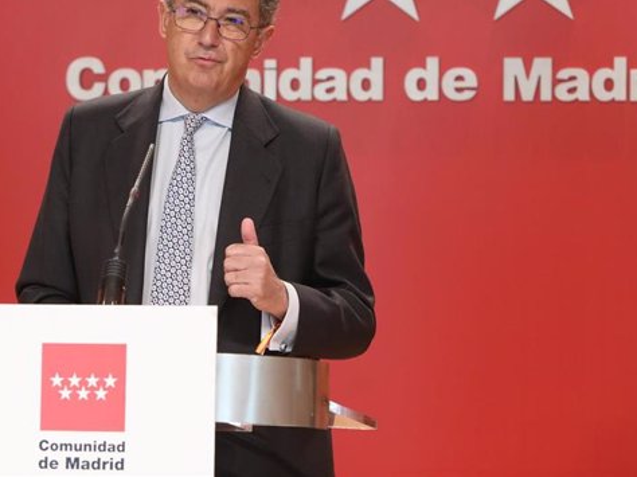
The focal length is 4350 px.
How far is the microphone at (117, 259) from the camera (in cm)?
590.4
